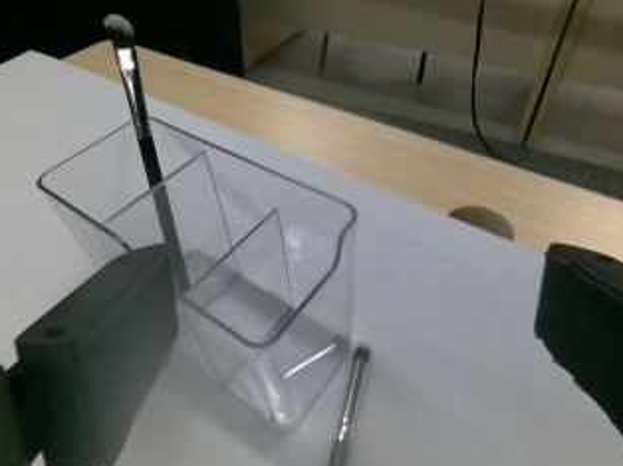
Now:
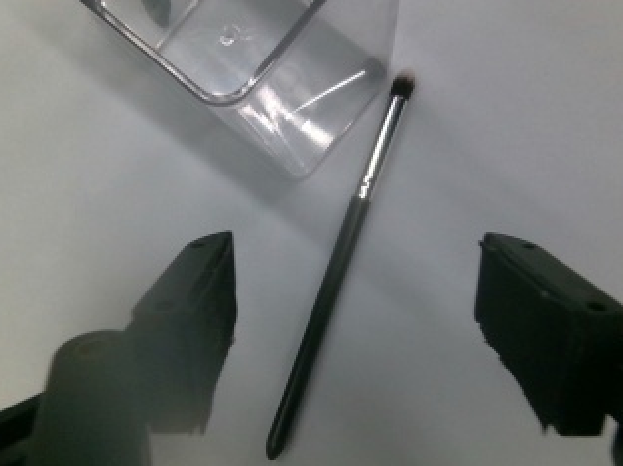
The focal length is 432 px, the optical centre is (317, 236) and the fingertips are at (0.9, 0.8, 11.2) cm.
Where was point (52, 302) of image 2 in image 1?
out of view
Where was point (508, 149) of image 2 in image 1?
[447, 393]
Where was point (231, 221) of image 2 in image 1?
out of view
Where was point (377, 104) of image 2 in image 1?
[345, 367]
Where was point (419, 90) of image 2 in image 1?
[374, 355]
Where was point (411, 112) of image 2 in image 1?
[371, 371]
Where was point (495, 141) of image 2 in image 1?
[435, 388]
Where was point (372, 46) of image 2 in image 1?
[337, 327]
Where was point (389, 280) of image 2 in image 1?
out of view
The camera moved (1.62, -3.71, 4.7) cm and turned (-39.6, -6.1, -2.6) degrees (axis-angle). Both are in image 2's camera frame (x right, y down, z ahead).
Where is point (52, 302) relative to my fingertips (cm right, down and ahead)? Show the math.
In image 1: out of view, so can't triangulate
Depth by eye ≈ 18.0 cm
Right of the camera ≈ -11.2 cm
Down from the camera ≈ 2.8 cm
Offset = (right, down, depth) − fingertips = (-11.2, 2.8, 18.0) − (0.9, 0.8, 11.2) = (-12.1, 2.0, 6.8) cm
Would closing now pinch that exact spot? no
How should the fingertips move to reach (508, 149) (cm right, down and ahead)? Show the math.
In image 1: (447, 393)
Lens distortion: small
With the camera's turn undone = (447, 393) rotated by (39.6, 6.1, 2.6) degrees = (499, 89)
Shift in y = 89 − 149 = -60 px
Pixels from centre = 89 − 236 = -147 px
Depth = (focal length × move down − pixels from centre × move ahead) ÷ shift = (432 × (-3.71) − (-147) × 4.7) ÷ (-60) = (-1602.72 − (-690.9)) ÷ (-60) = -911.82 ÷ (-60) = 15.2 cm
Right of the camera = (x − centre x) × depth ÷ focal length = (508 − 317) × 15.2 ÷ 432 = 6.7 cm
Down from the camera = (y − centre y) × depth ÷ focal length = (149 − 236) × 15.2 ÷ 432 = -3.1 cm
Offset = (right, down, depth) − fingertips = (6.7, -3.1, 15.2) − (0.9, 0.8, 11.2) = (5.8, -3.9, 4.0) cm
Would closing now pinch that exact spot? no
